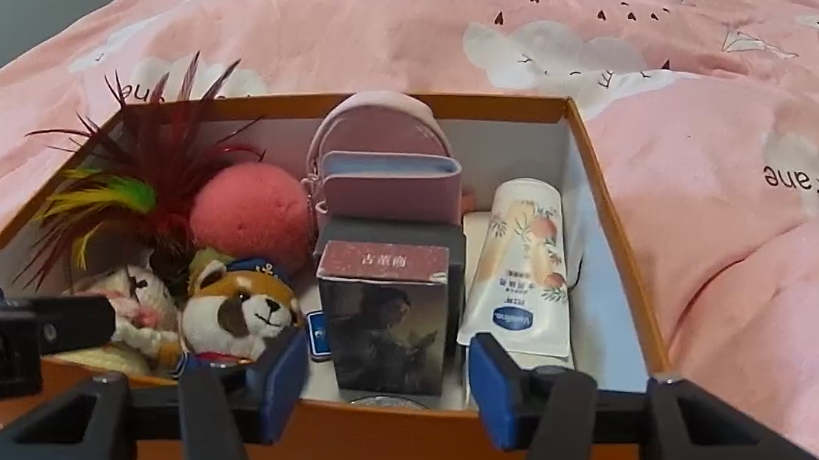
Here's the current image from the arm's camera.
Suppose someone exchanges the positions of the pink wallet at (x=388, y=187) and the white tube at (x=516, y=301); where would the white tube at (x=516, y=301) sit relative to the pink wallet at (x=388, y=187) in the photo, left or right?
=> left
Seen from the reverse side of a transparent slide of this photo, which side of the pink wallet at (x=388, y=187) is the white tube at (x=516, y=301) on: right or left?
=> left
